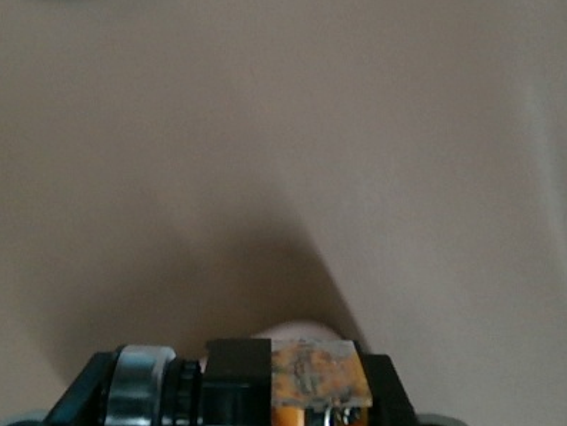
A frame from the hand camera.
**Please report the distance between the lens and point (424, 300).
a: 0.179 m
b: 0.108 m
c: 0.298 m
d: 0.497 m**
d

**please estimate depth for point (277, 253)
a: 0.282 m
b: 0.469 m**
b

**Is it point (32, 206) or point (320, 403) that's closer to the camera?
a: point (320, 403)
b: point (32, 206)**
a

**Tell me the distance from the viewpoint to point (539, 47).
a: 0.302 m
b: 0.599 m
c: 0.425 m**
c

